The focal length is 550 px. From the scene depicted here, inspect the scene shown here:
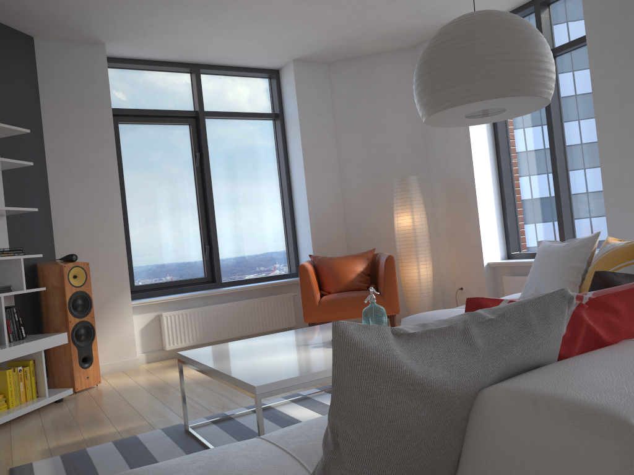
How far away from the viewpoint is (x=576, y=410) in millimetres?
720

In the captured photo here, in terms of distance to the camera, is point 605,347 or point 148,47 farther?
point 148,47

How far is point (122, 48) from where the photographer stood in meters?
5.21

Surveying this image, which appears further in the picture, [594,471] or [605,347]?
[605,347]

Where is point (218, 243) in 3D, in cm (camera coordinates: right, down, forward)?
(-107, 6, 596)

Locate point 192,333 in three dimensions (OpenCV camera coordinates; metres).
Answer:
(-1.21, 0.94, 5.33)

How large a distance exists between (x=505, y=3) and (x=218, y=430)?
14.7 ft

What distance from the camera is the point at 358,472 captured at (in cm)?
88

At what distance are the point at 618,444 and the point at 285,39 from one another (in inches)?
208

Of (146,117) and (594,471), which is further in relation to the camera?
(146,117)

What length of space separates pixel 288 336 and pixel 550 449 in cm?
252

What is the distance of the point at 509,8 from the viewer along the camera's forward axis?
206 inches

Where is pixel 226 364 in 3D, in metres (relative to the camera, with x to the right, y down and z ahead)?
(-0.43, 0.60, 2.58)

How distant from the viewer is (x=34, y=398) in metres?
3.89

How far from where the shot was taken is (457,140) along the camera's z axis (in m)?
5.58

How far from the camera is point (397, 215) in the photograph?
560 cm

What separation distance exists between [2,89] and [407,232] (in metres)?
3.77

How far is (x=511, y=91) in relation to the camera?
7.07 feet

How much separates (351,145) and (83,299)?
3.28 metres

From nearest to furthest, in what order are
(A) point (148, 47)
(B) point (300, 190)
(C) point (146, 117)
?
(A) point (148, 47) → (C) point (146, 117) → (B) point (300, 190)

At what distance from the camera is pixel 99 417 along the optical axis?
139 inches

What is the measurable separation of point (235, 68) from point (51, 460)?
4454mm

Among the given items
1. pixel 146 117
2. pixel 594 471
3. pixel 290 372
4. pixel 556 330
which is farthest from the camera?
pixel 146 117
